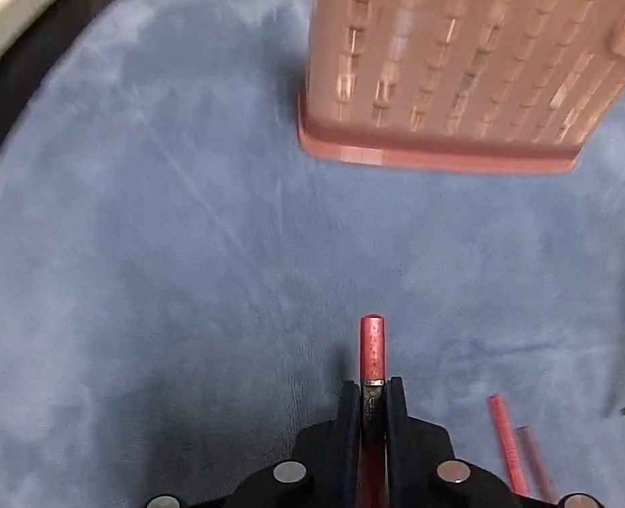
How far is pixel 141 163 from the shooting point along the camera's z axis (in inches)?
8.41

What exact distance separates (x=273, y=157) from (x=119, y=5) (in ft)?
0.883

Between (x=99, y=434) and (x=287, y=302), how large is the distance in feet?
0.330

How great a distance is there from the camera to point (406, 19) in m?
0.148

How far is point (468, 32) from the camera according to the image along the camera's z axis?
0.493ft

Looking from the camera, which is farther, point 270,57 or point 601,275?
point 270,57

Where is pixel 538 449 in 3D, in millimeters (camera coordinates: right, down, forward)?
(97, 85, 146)

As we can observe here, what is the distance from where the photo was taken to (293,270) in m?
0.185

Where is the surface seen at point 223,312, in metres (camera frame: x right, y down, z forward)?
(-0.038, 0.024, 0.174)

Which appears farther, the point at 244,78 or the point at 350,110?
the point at 244,78

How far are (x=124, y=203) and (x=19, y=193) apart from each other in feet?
0.262

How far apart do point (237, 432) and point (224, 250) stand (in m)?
0.082

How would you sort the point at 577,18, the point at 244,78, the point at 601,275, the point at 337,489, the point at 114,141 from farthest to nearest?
the point at 244,78 > the point at 114,141 > the point at 601,275 > the point at 577,18 > the point at 337,489

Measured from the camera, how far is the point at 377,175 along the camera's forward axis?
217mm

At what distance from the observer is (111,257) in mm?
184

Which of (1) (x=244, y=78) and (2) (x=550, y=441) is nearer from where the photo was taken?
(2) (x=550, y=441)

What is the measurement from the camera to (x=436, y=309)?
0.588 ft

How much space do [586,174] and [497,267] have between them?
12.1 cm

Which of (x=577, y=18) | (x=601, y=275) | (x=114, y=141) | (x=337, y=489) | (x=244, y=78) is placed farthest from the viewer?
(x=244, y=78)

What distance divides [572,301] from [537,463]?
0.089 metres

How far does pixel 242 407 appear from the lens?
15.4 cm

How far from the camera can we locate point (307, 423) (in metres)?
0.152

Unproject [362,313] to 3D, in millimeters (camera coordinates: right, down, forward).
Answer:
(21, 26, 177)
